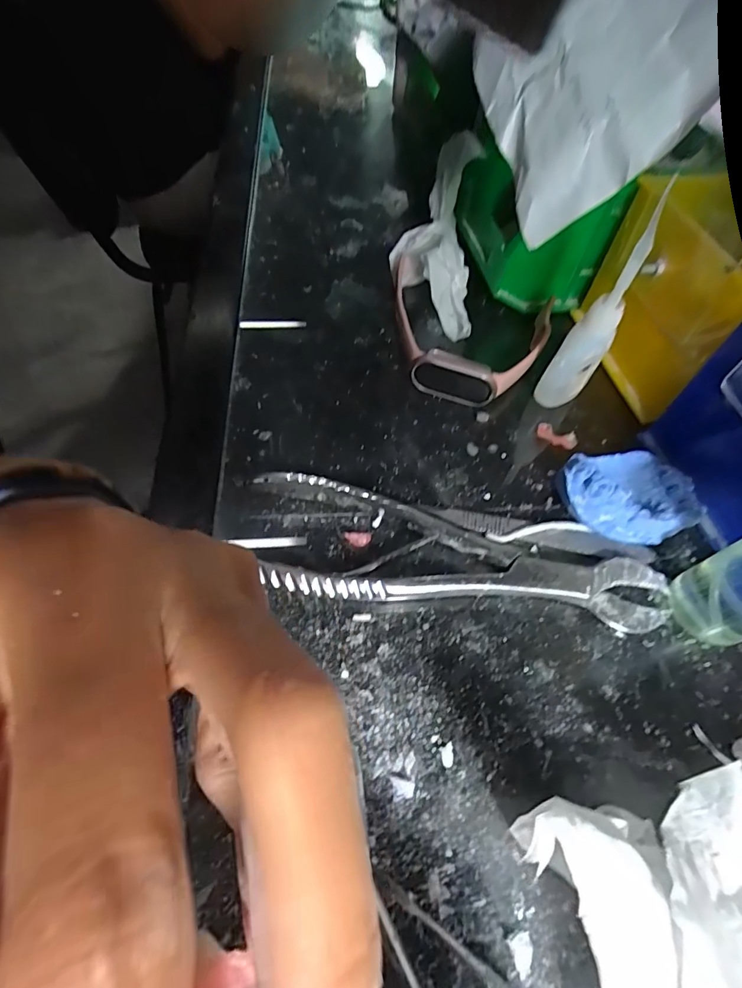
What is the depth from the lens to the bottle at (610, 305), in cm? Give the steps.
Edges: (676, 178), (535, 400)
True size across the view ≈ 13.2 cm
Apparent size = √((676 - 535)² + (400 - 178)²) = 263 px
Focal length ≈ 460 px
Distance from the camera = focal length · true size / apparent size = 460 · 13.2 / 263 = 23.1 cm
